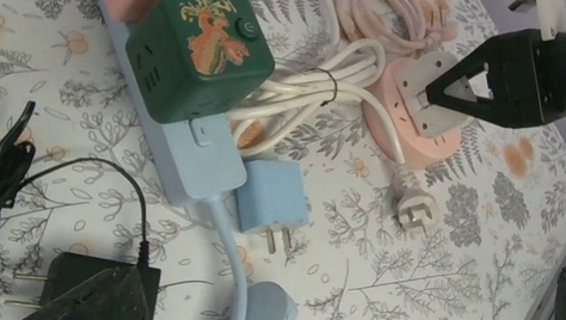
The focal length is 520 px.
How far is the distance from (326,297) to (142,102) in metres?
0.178

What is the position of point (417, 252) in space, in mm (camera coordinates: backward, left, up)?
(-428, -112, -76)

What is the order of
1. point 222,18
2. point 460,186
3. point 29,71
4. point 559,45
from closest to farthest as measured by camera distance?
point 222,18 < point 29,71 < point 559,45 < point 460,186

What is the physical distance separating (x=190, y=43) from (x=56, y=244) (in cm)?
12.3

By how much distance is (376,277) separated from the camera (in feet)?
1.293

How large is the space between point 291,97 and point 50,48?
0.492 feet

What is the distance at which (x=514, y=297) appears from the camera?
0.481 meters

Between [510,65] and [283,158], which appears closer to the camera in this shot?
[510,65]

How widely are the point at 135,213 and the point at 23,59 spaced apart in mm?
107

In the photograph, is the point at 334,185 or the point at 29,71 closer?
the point at 29,71

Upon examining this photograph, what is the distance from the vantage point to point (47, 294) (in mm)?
256

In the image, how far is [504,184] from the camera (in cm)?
54.1

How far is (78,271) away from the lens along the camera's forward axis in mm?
259

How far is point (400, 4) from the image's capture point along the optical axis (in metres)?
0.522

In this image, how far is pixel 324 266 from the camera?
0.370 m

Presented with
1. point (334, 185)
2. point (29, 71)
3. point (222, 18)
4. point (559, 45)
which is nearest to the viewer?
point (222, 18)

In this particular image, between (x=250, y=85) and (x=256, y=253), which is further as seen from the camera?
(x=256, y=253)

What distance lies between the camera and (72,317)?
0.260 feet

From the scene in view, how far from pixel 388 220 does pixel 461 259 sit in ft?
0.296

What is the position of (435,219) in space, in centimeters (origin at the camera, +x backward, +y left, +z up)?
(-44.3, -13.2, -5.1)

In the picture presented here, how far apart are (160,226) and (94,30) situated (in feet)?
0.426

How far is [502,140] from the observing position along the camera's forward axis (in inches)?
22.42

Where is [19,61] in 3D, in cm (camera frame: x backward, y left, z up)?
(-30.0, 14.6, 5.6)
